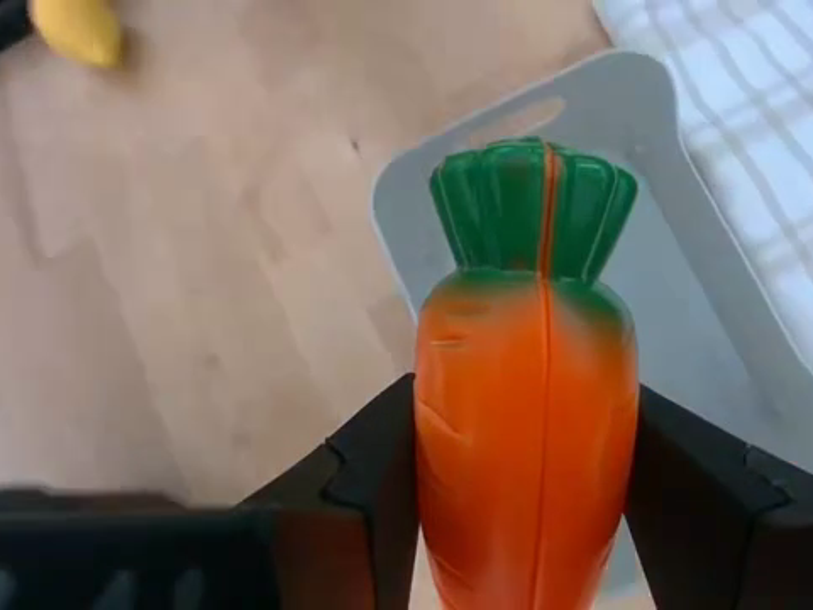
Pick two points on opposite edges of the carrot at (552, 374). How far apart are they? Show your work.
True size ≈ 3.4 cm
Edges: (417, 374), (636, 374)
Size in the image = 636 − 417 = 219 px
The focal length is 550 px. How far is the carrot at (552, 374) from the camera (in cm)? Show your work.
Depth = focal length × true size / size in the image = 550 × 3.4 / 219 = 8.5 cm
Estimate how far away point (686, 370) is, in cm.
27.8
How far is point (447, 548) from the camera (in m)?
0.08
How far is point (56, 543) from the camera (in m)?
0.04
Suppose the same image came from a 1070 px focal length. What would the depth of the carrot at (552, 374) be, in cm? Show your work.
Depth = focal length × true size / size in the image = 1070 × 3.4 / 219 = 16.6 cm
